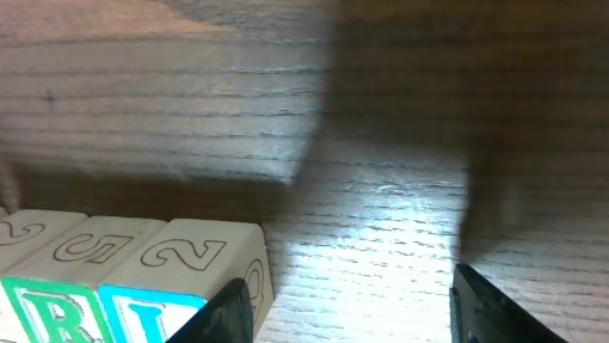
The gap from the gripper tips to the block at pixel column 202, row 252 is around 1.5 in.
